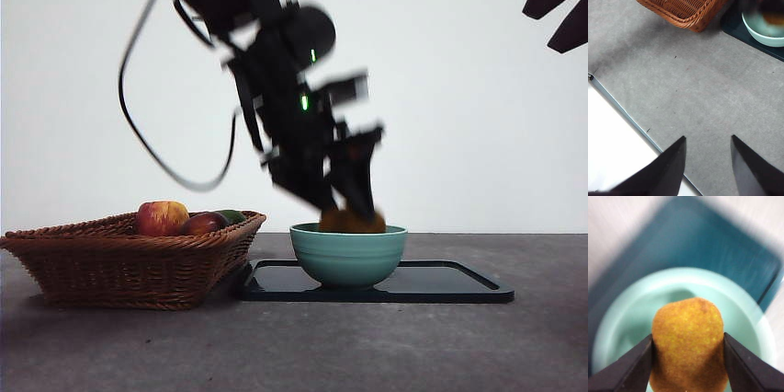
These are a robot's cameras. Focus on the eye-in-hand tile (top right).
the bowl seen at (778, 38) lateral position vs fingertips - right 10.1 centimeters
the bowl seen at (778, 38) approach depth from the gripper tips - 17.5 centimeters
